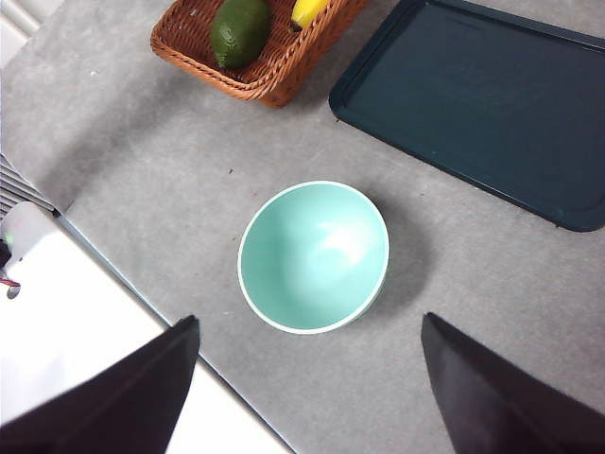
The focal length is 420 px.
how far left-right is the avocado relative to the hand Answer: Estimate: 73 mm left.
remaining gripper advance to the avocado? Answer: I'd say 378 mm.
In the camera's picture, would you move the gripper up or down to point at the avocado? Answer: It's up.
